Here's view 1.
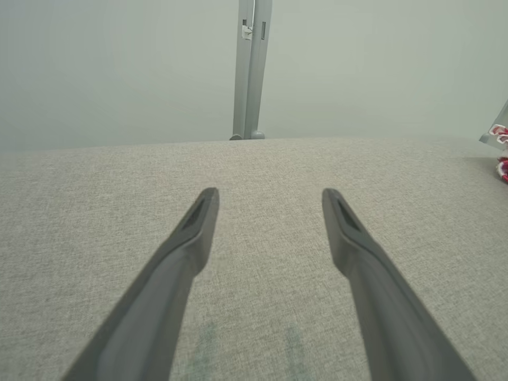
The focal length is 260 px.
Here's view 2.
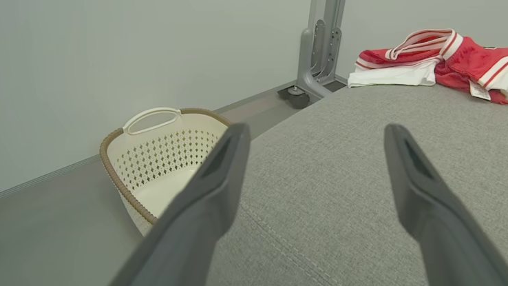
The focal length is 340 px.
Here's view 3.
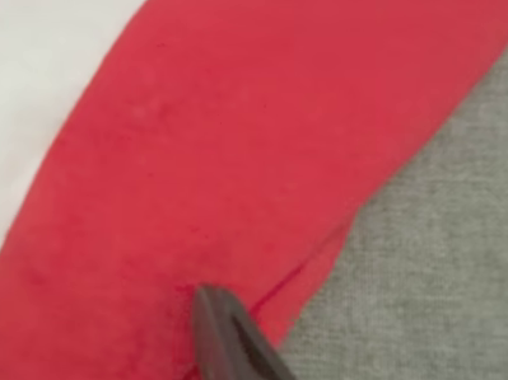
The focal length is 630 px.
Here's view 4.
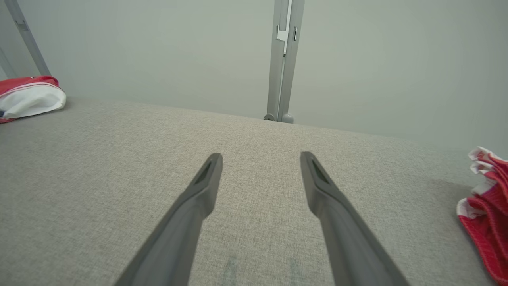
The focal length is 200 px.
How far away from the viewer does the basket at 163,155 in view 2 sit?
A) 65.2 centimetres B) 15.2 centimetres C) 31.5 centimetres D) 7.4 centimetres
A
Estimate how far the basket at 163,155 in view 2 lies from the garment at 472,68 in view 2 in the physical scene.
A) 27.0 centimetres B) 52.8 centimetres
B
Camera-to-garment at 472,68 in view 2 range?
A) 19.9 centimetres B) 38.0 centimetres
B
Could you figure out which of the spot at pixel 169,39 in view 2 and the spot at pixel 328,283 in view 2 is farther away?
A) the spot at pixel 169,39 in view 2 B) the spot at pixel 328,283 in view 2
A
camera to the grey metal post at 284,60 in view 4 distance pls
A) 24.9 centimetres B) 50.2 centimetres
B
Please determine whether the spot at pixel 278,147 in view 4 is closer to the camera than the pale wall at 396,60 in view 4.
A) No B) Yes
B
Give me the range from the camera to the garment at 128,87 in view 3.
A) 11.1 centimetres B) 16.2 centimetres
A
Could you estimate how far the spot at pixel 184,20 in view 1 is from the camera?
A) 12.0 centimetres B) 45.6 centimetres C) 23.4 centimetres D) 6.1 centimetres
B
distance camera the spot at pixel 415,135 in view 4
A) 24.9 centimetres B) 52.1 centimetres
B
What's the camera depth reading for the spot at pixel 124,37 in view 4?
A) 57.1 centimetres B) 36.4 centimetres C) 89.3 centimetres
A
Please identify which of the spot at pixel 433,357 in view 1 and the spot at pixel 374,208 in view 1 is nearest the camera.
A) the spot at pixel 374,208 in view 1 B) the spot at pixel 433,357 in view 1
B
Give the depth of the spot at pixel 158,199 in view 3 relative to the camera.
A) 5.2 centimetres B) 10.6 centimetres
B
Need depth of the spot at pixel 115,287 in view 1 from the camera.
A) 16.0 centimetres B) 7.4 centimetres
A
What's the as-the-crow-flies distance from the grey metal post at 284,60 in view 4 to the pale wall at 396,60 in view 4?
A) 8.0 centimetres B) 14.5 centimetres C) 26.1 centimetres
C
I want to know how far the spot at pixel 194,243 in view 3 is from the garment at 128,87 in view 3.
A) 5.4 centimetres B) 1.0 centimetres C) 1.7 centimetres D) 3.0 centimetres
D
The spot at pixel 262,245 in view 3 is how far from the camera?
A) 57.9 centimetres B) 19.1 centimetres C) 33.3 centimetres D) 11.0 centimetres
D
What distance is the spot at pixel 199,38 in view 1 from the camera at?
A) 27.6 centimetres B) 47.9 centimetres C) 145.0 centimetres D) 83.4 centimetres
B
